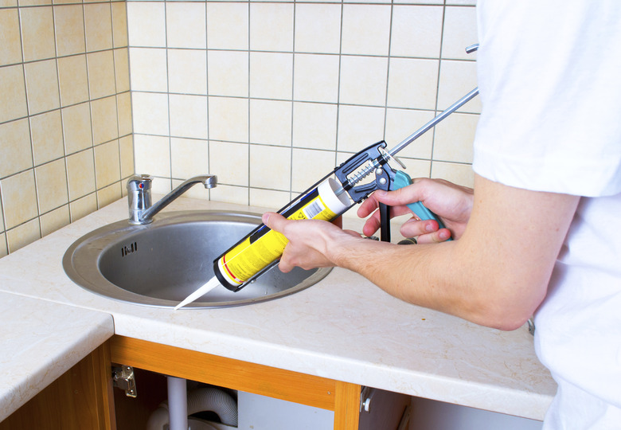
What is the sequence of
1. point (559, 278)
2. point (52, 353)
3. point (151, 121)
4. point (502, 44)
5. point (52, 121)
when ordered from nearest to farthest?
point (502, 44) → point (559, 278) → point (52, 353) → point (52, 121) → point (151, 121)

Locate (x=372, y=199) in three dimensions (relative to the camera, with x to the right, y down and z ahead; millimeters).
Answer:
(118, -30, 1125)

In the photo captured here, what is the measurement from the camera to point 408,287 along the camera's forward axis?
724 millimetres

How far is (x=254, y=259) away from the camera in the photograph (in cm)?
102

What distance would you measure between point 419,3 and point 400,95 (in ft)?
0.69

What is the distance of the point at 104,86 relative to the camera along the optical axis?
1.50 m

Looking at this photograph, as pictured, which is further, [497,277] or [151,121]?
[151,121]

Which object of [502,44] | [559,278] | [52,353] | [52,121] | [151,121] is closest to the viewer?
[502,44]

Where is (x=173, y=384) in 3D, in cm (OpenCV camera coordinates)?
(-27, 33, 116)

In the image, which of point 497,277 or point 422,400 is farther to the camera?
point 422,400

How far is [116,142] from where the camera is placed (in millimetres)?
1574

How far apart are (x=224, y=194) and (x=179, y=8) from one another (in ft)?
1.62

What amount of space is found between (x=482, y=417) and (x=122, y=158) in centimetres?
123

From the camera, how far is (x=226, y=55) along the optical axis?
150 centimetres

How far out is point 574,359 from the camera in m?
0.61

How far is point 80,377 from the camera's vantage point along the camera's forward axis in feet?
3.52

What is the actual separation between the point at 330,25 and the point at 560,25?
0.98 m

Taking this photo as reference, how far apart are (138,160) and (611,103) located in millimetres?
1387

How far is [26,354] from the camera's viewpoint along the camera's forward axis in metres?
0.88

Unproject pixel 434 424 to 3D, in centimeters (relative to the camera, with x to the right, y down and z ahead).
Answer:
(36, 61, 171)

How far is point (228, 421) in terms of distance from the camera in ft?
4.52

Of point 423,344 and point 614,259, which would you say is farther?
point 423,344

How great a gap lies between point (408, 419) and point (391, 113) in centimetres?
85
